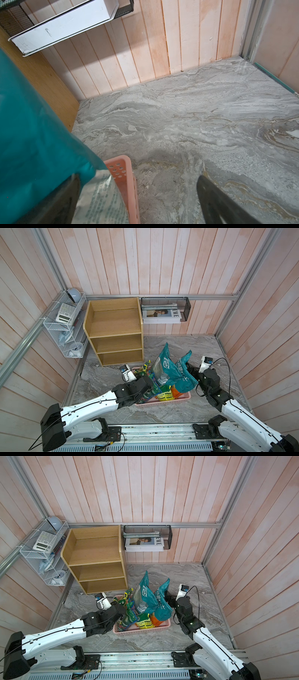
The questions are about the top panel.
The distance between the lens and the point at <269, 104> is 34 cm.
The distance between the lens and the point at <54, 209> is 6 cm.
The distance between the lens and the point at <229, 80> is 43 cm.
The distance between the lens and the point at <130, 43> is 45 cm.
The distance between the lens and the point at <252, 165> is 26 cm.
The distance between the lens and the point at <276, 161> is 26 cm.
